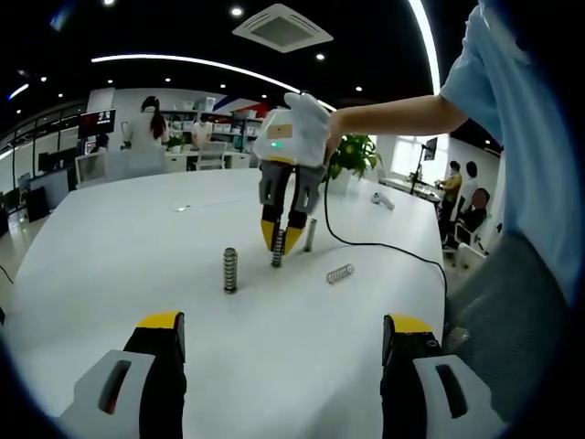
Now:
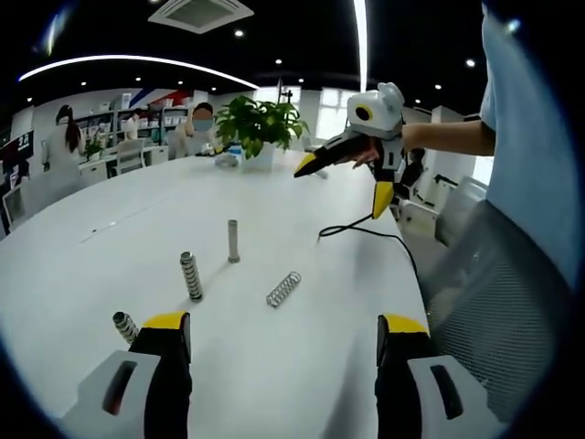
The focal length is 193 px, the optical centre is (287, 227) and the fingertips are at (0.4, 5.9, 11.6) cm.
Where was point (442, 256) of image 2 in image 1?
[469, 279]
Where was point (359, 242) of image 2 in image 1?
[406, 264]
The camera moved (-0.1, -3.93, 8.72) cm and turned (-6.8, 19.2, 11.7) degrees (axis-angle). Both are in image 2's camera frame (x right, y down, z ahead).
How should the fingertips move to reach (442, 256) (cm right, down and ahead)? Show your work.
In image 1: (469, 279)
Lens distortion: too large to triangulate
Depth ≈ 22.0 cm
Right of the camera ≈ 23.6 cm
Down from the camera ≈ 4.4 cm
Offset = (right, down, depth) - fingertips = (23.6, 4.4, 22.0) - (0.4, 5.9, 11.6) = (23.2, -1.5, 10.4) cm
Would closing now pinch that exact spot? no
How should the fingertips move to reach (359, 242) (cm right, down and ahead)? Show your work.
In image 1: (406, 264)
Lens distortion: too large to triangulate
Depth ≈ 33.0 cm
Right of the camera ≈ 13.0 cm
Down from the camera ≈ 2.8 cm
Offset = (right, down, depth) - fingertips = (13.0, 2.8, 33.0) - (0.4, 5.9, 11.6) = (12.6, -3.1, 21.4) cm
Would closing now pinch that exact spot? no
